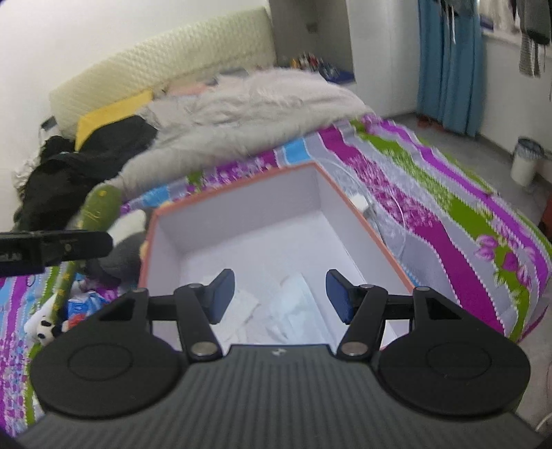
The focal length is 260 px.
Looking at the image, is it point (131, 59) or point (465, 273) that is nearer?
point (465, 273)

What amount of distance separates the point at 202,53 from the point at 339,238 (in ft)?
5.83

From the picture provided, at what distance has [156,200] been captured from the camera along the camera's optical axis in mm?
638

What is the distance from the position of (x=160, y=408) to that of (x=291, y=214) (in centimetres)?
47.6

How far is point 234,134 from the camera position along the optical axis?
0.71m

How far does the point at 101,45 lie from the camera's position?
1257 mm

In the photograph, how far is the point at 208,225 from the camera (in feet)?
1.57

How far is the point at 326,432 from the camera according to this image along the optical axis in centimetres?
3.5

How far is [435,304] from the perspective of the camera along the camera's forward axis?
0.08 m

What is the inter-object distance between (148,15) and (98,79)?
60.9 cm

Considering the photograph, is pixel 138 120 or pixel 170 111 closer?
pixel 138 120

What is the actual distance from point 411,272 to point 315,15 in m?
2.12

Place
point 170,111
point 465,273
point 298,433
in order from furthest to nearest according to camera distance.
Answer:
point 170,111 → point 465,273 → point 298,433

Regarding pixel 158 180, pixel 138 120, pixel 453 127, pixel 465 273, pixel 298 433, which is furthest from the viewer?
pixel 453 127

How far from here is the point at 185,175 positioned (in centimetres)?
66.8

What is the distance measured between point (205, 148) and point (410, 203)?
1.744 feet

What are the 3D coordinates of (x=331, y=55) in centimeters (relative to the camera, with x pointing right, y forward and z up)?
(41.4, 173.4, 127.3)

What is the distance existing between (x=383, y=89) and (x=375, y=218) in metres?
1.77

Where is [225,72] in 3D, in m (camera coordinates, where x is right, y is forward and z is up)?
(-0.385, 1.607, 1.017)

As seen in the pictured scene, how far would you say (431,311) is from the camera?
3.19 inches

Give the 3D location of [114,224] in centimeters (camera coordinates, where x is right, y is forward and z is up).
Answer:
(-33.1, 43.8, -1.9)

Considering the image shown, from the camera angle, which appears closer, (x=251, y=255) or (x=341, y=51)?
(x=251, y=255)

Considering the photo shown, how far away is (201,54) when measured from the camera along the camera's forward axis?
155.0 cm
